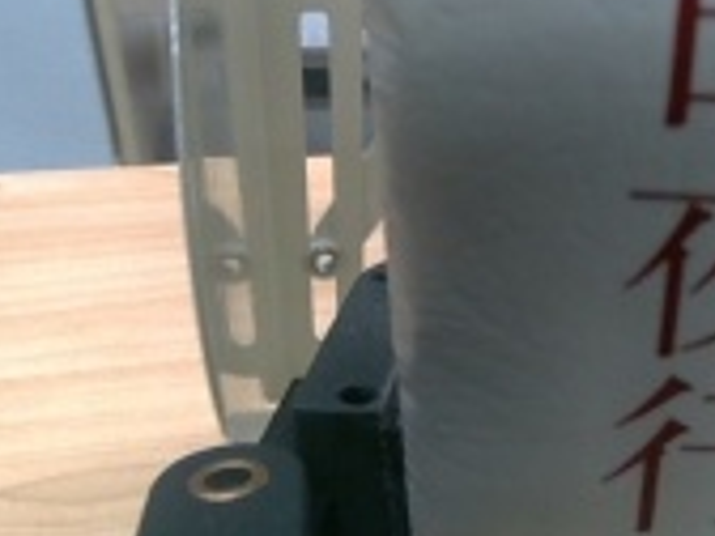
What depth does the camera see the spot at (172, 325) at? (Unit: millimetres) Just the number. 312
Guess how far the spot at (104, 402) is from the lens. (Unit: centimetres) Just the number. 28.3
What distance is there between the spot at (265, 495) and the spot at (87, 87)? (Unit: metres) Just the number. 1.532
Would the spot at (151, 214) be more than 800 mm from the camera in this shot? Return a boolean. False
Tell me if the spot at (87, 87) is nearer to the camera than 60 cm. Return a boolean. False
